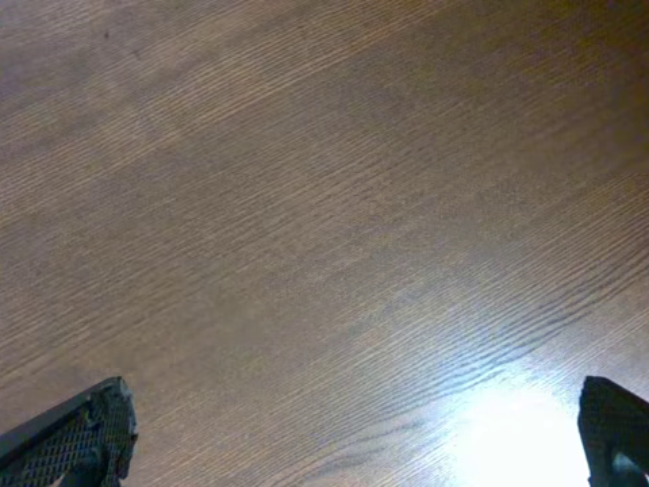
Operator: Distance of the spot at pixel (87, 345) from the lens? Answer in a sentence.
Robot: By my estimate, the spot at pixel (87, 345) is 31 cm from the camera.
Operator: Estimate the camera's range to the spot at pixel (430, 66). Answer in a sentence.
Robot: Looking through the camera, the spot at pixel (430, 66) is about 34 cm away.
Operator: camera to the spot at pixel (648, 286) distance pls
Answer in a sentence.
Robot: Seen from the camera, the spot at pixel (648, 286) lies at a depth of 35 cm.
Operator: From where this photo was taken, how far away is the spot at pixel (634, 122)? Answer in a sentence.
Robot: Measured from the camera, the spot at pixel (634, 122) is 35 cm away.
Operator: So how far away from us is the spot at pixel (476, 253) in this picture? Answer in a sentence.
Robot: The spot at pixel (476, 253) sits 34 cm from the camera.
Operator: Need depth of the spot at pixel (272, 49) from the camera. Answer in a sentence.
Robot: The range from the camera to the spot at pixel (272, 49) is 33 cm.
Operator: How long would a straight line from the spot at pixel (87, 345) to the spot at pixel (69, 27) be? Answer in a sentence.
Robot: Measured in 3D, the distance from the spot at pixel (87, 345) to the spot at pixel (69, 27) is 22 cm.
